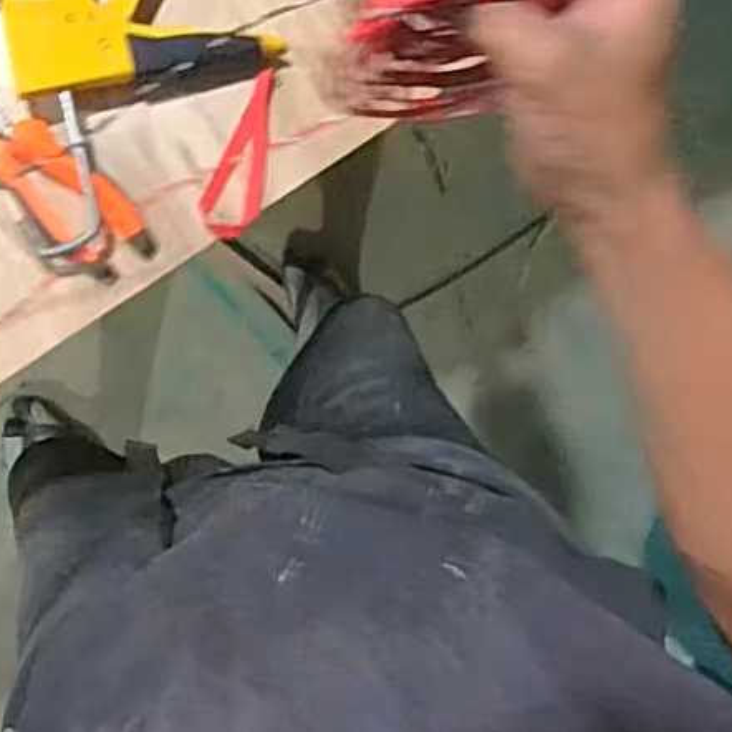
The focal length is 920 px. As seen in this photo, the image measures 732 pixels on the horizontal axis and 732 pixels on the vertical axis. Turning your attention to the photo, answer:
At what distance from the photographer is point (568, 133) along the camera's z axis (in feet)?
1.053

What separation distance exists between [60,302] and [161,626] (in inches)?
9.18

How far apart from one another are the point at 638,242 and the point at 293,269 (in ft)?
3.796

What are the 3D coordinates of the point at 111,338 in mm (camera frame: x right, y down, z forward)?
(-416, -48, 1473)

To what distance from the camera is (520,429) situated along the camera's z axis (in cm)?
165.0

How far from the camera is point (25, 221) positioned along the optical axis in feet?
1.753

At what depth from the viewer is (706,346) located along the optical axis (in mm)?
359

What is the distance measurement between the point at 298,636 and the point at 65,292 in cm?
28.5

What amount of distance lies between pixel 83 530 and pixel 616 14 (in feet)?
1.582

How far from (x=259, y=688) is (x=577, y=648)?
0.118 m

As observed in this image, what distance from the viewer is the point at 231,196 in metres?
0.576

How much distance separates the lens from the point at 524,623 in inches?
13.42

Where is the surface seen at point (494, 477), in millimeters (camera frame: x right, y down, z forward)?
(68, 57, 551)

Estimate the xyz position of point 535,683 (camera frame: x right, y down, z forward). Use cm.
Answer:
(4.8, 9.1, 30.9)

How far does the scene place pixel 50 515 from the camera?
0.706 metres

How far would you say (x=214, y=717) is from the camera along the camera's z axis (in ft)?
1.164

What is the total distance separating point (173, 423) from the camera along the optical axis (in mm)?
1488

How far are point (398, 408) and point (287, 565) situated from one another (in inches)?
9.75
